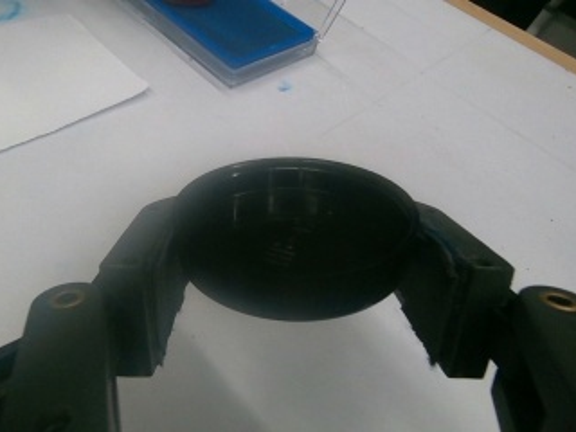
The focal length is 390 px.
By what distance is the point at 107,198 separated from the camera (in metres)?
0.18

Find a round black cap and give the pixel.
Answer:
(294, 236)

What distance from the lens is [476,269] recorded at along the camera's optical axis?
72mm

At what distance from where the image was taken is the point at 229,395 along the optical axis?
0.14m

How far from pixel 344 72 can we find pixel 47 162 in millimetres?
210

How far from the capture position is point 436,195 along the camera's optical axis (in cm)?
23.6

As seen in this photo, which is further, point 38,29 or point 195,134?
point 38,29

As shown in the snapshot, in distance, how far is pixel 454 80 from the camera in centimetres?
32.6

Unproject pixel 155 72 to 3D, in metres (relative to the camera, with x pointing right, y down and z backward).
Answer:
(-0.084, -0.091, -0.241)

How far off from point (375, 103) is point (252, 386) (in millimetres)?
209

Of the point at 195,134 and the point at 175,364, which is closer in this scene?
the point at 175,364

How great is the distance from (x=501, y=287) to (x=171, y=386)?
4.47 inches

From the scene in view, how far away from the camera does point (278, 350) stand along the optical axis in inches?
6.14

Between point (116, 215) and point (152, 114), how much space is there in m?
0.07

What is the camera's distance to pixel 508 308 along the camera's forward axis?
74 millimetres

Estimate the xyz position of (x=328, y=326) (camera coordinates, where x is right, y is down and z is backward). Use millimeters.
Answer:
(17, 47, -168)

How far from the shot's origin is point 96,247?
0.16 m

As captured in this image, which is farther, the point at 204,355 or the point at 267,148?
the point at 267,148
